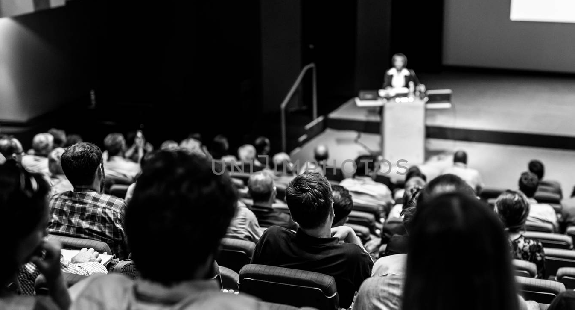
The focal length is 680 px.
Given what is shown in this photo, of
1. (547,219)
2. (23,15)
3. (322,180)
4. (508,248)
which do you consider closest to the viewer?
(508,248)

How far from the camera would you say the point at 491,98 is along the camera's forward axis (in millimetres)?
10467

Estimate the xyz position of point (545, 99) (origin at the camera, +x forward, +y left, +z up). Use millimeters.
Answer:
(10332, -3977, 857)

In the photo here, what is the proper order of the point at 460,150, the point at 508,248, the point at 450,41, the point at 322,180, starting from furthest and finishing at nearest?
1. the point at 450,41
2. the point at 460,150
3. the point at 322,180
4. the point at 508,248

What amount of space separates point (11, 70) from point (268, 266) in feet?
23.7

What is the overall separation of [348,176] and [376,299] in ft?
19.6

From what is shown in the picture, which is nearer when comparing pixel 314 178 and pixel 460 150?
pixel 314 178

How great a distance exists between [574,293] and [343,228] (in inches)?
62.6

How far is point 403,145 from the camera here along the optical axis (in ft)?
27.5

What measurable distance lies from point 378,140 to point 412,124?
1.22 m

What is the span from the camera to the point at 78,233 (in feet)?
10.1

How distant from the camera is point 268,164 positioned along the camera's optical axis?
25.7ft

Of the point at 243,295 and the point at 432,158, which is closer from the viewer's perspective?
the point at 243,295

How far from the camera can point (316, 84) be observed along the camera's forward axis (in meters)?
10.5

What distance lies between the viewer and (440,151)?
9012 mm

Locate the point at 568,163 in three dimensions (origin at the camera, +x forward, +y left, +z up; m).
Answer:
(8.35, -3.52, -0.11)

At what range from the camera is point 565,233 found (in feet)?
17.2

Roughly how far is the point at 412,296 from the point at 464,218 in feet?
0.50

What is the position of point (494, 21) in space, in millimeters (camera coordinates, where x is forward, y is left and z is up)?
(11649, -3578, 2314)

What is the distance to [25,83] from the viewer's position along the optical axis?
29.2ft

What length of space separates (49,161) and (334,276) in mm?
2887

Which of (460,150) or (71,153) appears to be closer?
(71,153)

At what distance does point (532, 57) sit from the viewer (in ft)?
38.0
